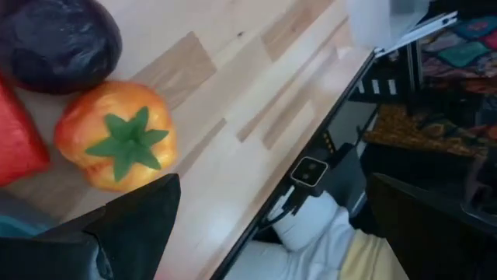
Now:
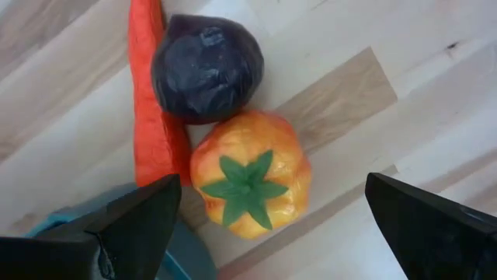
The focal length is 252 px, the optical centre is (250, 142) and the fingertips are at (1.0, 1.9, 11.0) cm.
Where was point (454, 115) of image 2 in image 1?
[249, 80]
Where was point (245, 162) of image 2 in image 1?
[126, 118]
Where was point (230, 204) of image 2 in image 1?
[119, 160]
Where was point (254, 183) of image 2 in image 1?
[137, 135]
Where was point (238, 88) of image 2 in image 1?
[108, 55]
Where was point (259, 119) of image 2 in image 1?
[125, 85]
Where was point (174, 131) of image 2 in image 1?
[22, 109]
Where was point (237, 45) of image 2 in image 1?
[99, 16]
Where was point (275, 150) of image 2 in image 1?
[148, 106]
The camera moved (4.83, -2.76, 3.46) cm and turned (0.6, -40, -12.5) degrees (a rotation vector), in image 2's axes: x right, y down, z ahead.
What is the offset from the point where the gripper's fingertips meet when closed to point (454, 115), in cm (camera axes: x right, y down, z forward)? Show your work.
In image 1: (249, 80)
Lens distortion: small
Corrected for the turn = (249, 80) rotated by (-0.6, 40, 12.5) degrees = (478, 89)
Disparity in y = 89 - 115 = -26 px
Pixels from centre = 89 - 142 = -53 px
Depth = (focal length * move down - pixels from centre * move ahead) / disparity = (252 * (-2.76) - (-53) * 3.46) / (-26) = (-695.52 - (-183.38)) / (-26) = -512.14 / (-26) = 19.7 cm
Right of the camera ≈ 16.1 cm
Down from the camera ≈ -2.2 cm
From the fingertips = (right, down, depth) - fingertips = (16.1, -2.2, 19.7) - (1.0, 1.9, 11.0) = (15.1, -4.1, 8.7) cm
If I closed now, would that point be between the fingertips? no
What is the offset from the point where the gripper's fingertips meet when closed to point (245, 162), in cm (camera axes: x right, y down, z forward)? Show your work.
In image 1: (126, 118)
Lens distortion: small
Corrected for the turn = (126, 118) rotated by (-0.6, 40, 12.5) degrees = (318, 117)
Disparity in x = 318 - 245 = 73 px
Pixels from centre = 318 - 250 = 68 px
Depth = (focal length * move right - pixels from centre * move ahead) / disparity = (252 * 4.83 - 68 * 3.46) / 73 = (1217.16 - 235.28) / 73 = 981.88 / 73 = 13.5 cm
Right of the camera = (x - centre x) * depth / focal length = (245 - 250) * 13.5 / 252 = -0.3 cm
Down from the camera = (y - centre y) * depth / focal length = (162 - 142) * 13.5 / 252 = 1.1 cm
From the fingertips = (right, down, depth) - fingertips = (-0.3, 1.1, 13.5) - (1.0, 1.9, 11.0) = (-1.3, -0.8, 2.5) cm
If I closed now, would that point be between the fingertips? no
